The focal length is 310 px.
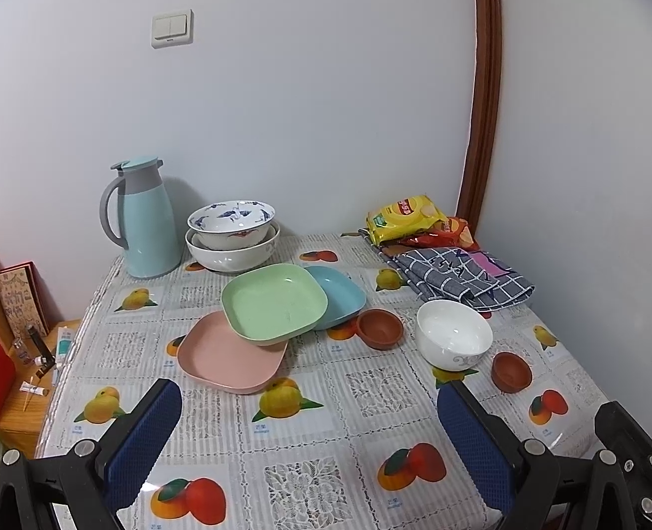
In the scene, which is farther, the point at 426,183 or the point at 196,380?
the point at 426,183

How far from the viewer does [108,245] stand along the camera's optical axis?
2.051 ft

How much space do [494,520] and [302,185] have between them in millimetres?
741

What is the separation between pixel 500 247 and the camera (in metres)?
0.79

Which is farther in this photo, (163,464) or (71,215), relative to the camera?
(71,215)

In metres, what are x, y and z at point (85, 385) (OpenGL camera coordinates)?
(-0.343, -0.163, -0.311)

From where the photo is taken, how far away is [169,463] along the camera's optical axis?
25.1cm

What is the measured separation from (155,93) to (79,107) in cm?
19.3

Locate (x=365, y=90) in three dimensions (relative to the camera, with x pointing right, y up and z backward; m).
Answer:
(0.100, 0.423, -0.651)

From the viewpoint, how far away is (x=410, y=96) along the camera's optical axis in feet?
2.25

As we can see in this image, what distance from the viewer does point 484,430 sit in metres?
0.07

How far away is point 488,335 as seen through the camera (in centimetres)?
40.0

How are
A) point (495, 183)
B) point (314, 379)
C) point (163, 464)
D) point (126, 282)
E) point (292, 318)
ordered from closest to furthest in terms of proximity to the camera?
point (163, 464) < point (314, 379) < point (292, 318) < point (126, 282) < point (495, 183)

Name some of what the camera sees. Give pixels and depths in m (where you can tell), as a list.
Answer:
- white bowl (454, 334): 0.451 m
- blue plate (337, 297): 0.534 m
- green square plate (275, 303): 0.455 m
- pink plate (230, 357): 0.396 m
- checked cloth (460, 277)
- light blue thermos jug (148, 219): 0.514 m

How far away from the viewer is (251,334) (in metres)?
0.41

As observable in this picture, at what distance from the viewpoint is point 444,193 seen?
859mm

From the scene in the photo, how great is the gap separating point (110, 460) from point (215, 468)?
26.9cm

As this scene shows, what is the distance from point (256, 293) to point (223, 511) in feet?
1.04
